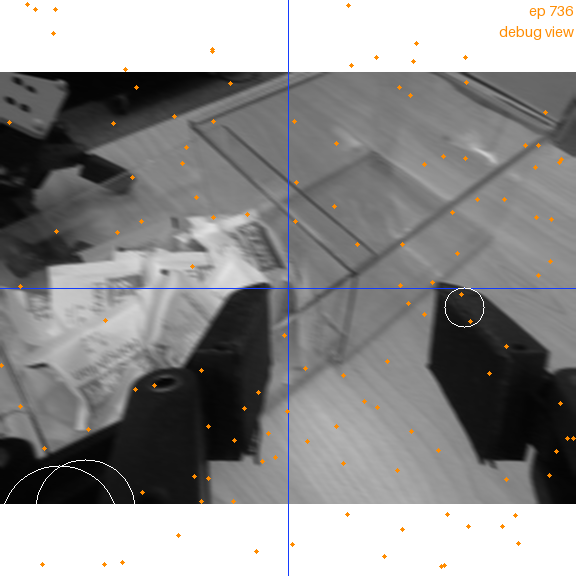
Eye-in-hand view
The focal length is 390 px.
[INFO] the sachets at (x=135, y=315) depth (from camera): 21.8 cm.
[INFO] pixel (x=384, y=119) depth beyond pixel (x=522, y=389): 30.0 cm.
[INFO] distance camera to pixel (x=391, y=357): 27.8 cm.
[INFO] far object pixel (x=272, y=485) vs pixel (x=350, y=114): Pixel (x=350, y=114).
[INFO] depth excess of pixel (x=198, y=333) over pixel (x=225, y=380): 15.0 cm.
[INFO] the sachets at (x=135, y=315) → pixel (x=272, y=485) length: 12.8 cm.
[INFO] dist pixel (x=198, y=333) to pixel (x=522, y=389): 18.0 cm.
